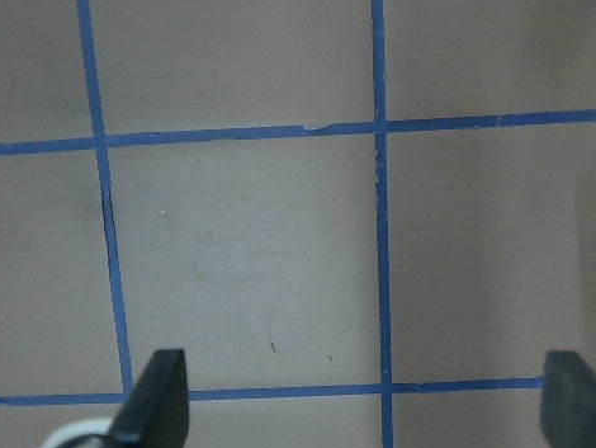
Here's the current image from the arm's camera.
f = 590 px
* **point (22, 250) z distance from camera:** 52 centimetres
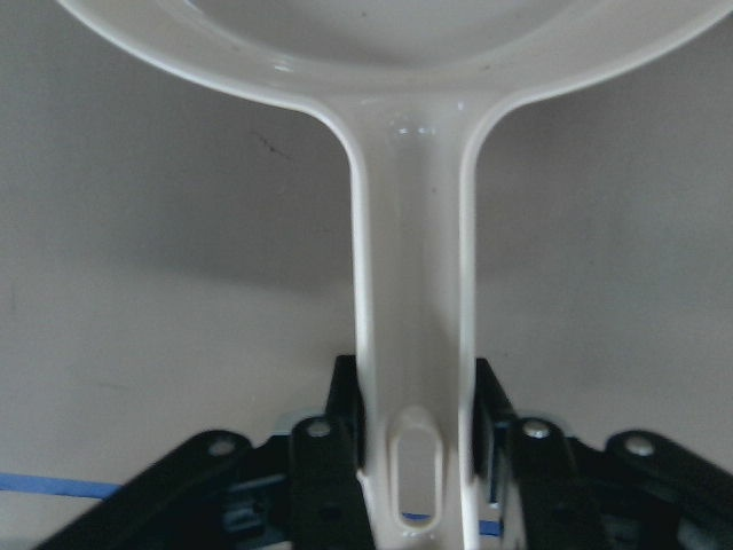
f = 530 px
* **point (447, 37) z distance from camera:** 16 centimetres
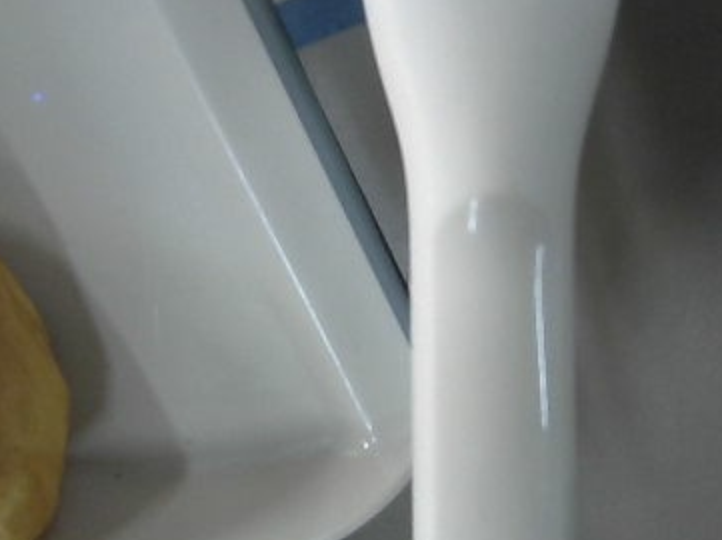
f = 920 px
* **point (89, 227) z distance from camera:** 22 centimetres
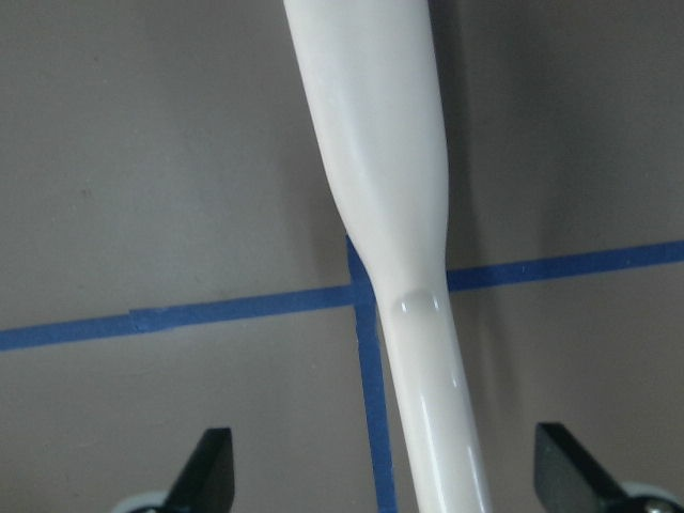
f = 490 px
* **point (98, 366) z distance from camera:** 22 centimetres
